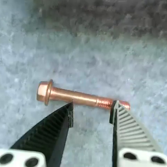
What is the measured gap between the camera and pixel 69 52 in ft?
0.35

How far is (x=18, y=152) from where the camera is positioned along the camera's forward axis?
2.90 inches

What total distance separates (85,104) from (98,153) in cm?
5.9

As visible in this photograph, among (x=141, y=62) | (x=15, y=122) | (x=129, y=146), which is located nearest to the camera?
(x=129, y=146)

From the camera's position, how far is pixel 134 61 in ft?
0.36

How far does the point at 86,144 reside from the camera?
0.15 meters

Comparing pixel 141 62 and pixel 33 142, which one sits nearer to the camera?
pixel 33 142

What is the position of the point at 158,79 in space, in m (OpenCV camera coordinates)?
(0.053, -0.003, 0.114)

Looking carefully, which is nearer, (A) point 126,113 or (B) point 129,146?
(B) point 129,146

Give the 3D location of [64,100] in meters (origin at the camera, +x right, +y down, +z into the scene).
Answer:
(-0.014, 0.013, 0.122)

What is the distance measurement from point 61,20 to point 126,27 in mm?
41

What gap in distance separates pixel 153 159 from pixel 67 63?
0.243 ft

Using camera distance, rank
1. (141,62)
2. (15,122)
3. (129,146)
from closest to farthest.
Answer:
(129,146)
(141,62)
(15,122)

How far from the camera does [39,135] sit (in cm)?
9.0

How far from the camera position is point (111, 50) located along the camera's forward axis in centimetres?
10.6

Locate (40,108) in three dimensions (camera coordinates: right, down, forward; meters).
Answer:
(-0.035, 0.020, 0.129)

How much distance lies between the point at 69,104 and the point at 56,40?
0.155 ft

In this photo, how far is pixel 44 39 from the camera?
0.10m

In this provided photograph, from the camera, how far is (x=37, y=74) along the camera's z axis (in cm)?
11.5

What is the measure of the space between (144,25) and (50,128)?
0.09m

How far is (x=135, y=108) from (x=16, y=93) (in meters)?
0.10

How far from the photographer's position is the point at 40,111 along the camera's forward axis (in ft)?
0.43

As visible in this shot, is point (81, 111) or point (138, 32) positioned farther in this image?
point (81, 111)
